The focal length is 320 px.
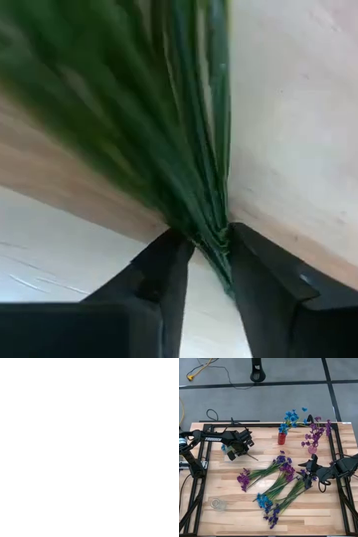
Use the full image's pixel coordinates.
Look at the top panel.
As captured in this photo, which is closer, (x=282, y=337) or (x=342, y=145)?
(x=282, y=337)

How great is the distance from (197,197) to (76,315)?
6.2cm

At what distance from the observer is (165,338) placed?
6.1 centimetres

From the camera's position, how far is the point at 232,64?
0.08 meters

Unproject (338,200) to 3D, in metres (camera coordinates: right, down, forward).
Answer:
(0.053, 0.007, 0.108)

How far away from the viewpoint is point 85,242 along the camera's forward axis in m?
0.10

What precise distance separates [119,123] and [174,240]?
0.114 feet

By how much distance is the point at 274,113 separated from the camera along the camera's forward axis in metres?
0.09

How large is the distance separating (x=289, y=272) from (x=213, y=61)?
0.172ft

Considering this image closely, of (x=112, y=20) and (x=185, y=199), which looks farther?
(x=185, y=199)

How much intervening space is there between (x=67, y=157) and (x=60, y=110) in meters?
0.01

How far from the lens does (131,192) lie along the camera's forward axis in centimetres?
9.2

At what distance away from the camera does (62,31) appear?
7.0cm

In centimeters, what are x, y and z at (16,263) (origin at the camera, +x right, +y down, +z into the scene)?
(-4.9, 2.6, 9.6)

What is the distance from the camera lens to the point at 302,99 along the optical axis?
3.56 inches

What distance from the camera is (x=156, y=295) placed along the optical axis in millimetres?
60
